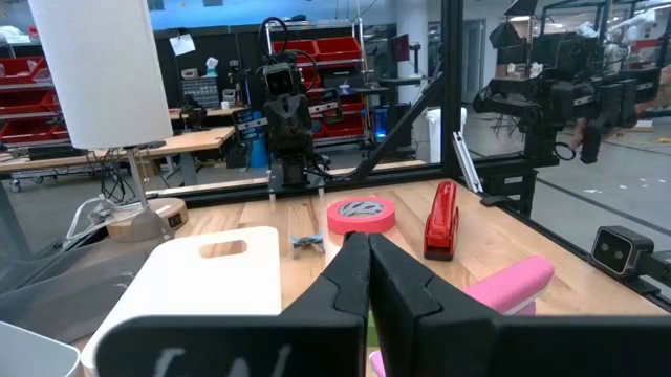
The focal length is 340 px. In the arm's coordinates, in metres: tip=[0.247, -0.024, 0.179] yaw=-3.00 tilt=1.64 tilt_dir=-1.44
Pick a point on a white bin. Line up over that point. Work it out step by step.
White bin: at (36, 356)
Spot straight below the gripper: below the picture
Error right in the picture: about -0.247 m
Error up in the picture: about 0.110 m
Picture right, in the arm's axes = (cos(yaw), sin(yaw)) = (cos(-3.00), sin(-3.00)) = (-0.990, -0.141)
Picture up, in the arm's axes = (-sin(yaw), cos(yaw)) = (0.141, -0.990)
Move = error right * picture right + error up * picture up = -0.247 * (-0.990, -0.141) + 0.110 * (0.141, -0.990) = (0.260, -0.074) m
Goal = tip + move = (0.247, -0.024) + (0.260, -0.074) = (0.507, -0.098) m
Length of the move = sqrt(0.260^2 + (-0.074)^2) = 0.270 m
Lined up before the move (within 0.02 m)? 0.270 >= 0.02, so no
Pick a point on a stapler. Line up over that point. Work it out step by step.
Stapler: at (444, 216)
Spot straight below the gripper: below the picture
Error right in the picture: about 0.133 m
Error up in the picture: about 0.359 m
Picture right, in the arm's axes = (cos(yaw), sin(yaw)) = (cos(-3.00), sin(-3.00)) = (-0.990, -0.141)
Picture up, in the arm's axes = (-sin(yaw), cos(yaw)) = (0.141, -0.990)
Move = error right * picture right + error up * picture up = 0.133 * (-0.990, -0.141) + 0.359 * (0.141, -0.990) = (-0.081, -0.374) m
Goal = tip + move = (0.247, -0.024) + (-0.081, -0.374) = (0.166, -0.398) m
Length of the move = sqrt((-0.081)^2 + (-0.374)^2) = 0.383 m
Lined up before the move (within 0.02 m)? 0.383 >= 0.02, so no
